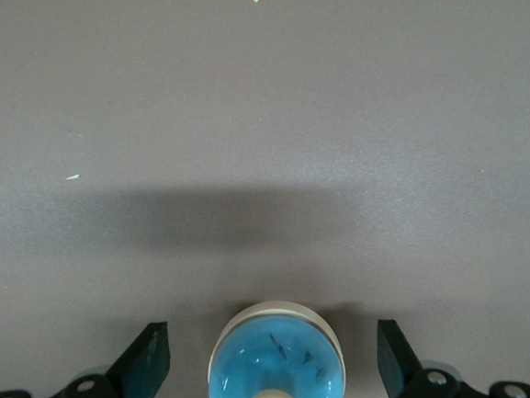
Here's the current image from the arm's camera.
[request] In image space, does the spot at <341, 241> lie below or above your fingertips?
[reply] above
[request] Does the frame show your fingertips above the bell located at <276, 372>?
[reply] yes
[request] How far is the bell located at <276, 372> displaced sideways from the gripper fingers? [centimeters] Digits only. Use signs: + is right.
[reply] 0.3
